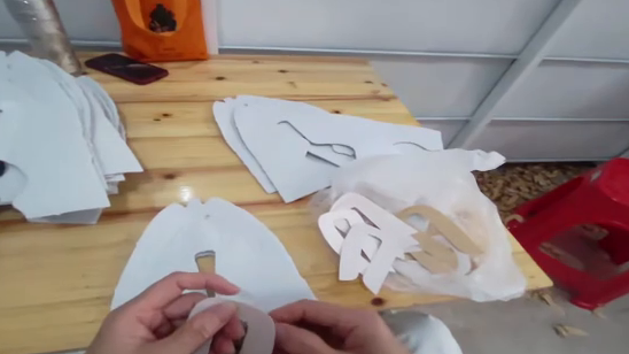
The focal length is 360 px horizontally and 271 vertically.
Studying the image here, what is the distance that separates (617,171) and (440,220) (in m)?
0.947

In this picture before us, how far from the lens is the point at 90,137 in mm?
438

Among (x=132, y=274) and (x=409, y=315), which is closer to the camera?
(x=132, y=274)

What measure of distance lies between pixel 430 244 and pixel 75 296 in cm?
40.8

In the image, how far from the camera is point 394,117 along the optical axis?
0.721 metres

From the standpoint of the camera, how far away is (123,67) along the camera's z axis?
727mm

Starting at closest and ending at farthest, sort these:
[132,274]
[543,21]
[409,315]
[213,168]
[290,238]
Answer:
[132,274] < [290,238] < [213,168] < [409,315] < [543,21]

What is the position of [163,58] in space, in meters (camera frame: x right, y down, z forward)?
(-0.330, -0.343, 0.764)

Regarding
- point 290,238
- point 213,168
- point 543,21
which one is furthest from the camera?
point 543,21

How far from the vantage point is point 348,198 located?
18.90 inches

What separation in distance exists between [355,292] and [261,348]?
7.54 inches

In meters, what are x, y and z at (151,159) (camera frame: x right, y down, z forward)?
(-0.252, -0.035, 0.546)

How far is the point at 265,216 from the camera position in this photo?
485 millimetres

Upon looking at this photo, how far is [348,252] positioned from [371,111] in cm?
41.2

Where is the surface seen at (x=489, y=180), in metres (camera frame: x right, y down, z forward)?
(0.750, 0.020, 1.611)

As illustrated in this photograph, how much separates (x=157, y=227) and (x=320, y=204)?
212 mm

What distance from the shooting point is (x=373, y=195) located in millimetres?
492

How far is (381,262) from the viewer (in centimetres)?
43.5

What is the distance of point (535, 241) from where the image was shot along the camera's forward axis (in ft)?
3.933

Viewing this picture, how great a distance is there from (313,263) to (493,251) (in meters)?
0.219

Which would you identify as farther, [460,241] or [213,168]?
[213,168]

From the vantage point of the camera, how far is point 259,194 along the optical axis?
0.511 m

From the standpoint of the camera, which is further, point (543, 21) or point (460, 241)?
point (543, 21)
